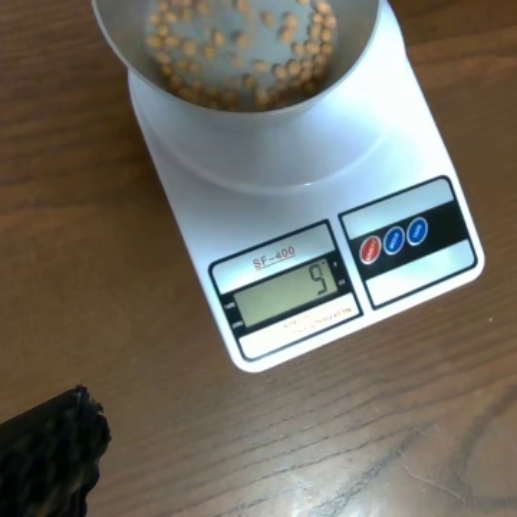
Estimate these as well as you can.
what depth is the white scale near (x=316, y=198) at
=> 9.8 inches.
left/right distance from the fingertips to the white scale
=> 0.2 inches left.
